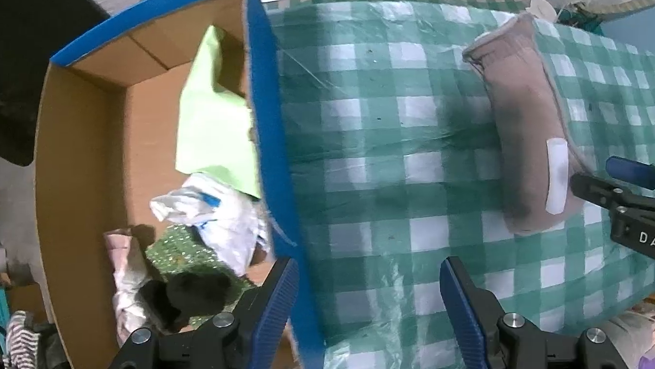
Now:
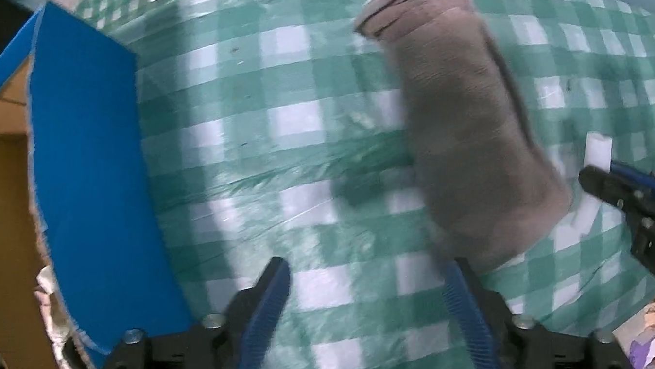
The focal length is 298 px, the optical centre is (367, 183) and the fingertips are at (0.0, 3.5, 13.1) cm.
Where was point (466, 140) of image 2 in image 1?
[533, 138]
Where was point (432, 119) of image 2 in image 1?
[512, 121]
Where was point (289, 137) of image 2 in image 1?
[412, 118]
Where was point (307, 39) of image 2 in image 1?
[423, 54]
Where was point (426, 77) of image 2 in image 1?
[509, 92]
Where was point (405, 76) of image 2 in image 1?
[494, 89]
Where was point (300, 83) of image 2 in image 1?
[420, 83]
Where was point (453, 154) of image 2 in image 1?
[525, 146]
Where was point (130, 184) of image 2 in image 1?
[280, 133]
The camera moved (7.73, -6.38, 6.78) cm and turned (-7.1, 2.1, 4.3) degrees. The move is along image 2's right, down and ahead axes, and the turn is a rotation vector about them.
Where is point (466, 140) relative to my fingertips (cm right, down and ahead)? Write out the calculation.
In image 1: (533, 138)
Lens distortion: too large to triangulate
Depth by eye ≈ 14.6 cm
Right of the camera ≈ 5.1 cm
Down from the camera ≈ -2.2 cm
From the fingertips = (right, down, depth) − fingertips = (5.1, -2.2, 14.6) − (0.0, 3.5, 13.1) = (5.1, -5.7, 1.5) cm
Is that point where the fingertips would close? no
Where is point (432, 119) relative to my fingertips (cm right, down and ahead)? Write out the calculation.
In image 1: (512, 121)
Lens distortion: too large to triangulate
Depth by eye ≈ 14.7 cm
Right of the camera = (x − centre x) × depth / focal length = (432 − 367) × 14.7 / 298 = 3.2 cm
Down from the camera = (y − centre y) × depth / focal length = (119 − 183) × 14.7 / 298 = -3.2 cm
From the fingertips = (right, down, depth) − fingertips = (3.2, -3.2, 14.7) − (0.0, 3.5, 13.1) = (3.2, -6.7, 1.6) cm
Is that point where the fingertips would close? no
